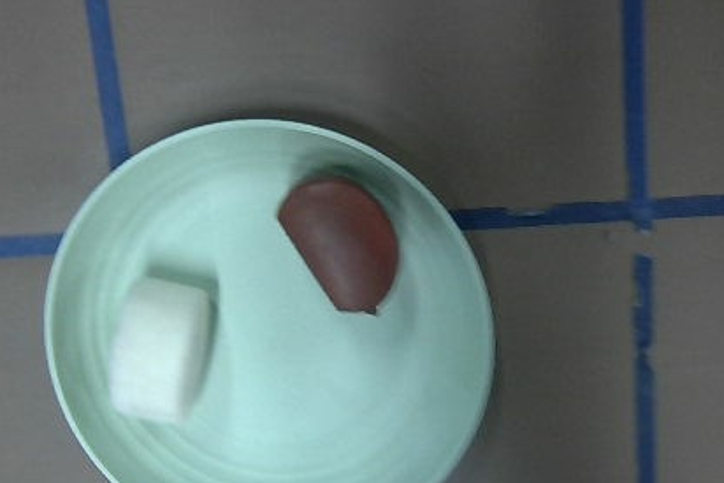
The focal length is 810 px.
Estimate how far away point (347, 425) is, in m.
0.398
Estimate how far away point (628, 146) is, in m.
0.379
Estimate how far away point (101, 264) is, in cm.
37.0
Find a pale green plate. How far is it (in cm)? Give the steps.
Position in the image: (333, 417)
Edge pixels: (46, 336), (492, 336)
Span in pixels = 492 - 46 = 446 px
Real span ~ 19.8 cm
Depth = focal length * real span / span in pixels = 810 * 19.8 / 446 = 36.0 cm
